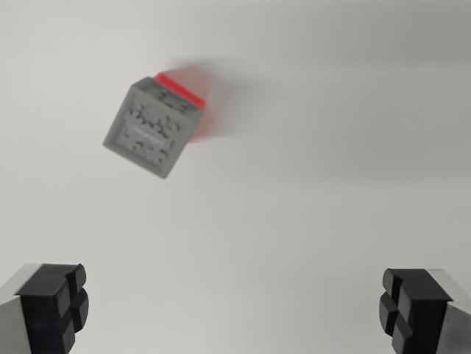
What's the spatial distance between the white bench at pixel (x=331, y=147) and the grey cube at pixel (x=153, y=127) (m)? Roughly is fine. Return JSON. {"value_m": 0.20}
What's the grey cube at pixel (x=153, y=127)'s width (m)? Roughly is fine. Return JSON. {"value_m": 0.05}
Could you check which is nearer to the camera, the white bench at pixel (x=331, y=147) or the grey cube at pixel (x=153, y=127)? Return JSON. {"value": "grey cube"}
